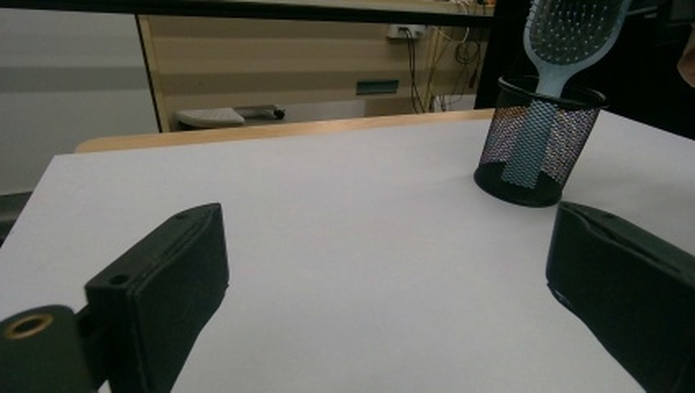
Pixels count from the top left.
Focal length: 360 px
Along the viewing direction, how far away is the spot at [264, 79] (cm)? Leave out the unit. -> 139.2
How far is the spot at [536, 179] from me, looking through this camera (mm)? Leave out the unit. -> 311
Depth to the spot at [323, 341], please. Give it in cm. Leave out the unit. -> 18.6
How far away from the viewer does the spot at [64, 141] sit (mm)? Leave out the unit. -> 1173
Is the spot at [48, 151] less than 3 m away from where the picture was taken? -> Yes.
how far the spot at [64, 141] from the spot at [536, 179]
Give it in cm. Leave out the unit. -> 141.4
